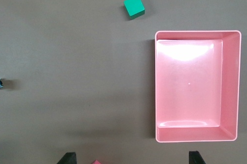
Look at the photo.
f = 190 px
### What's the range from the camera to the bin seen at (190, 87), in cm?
I'd estimate 64.4 centimeters.

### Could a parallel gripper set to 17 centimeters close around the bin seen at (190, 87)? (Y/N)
N

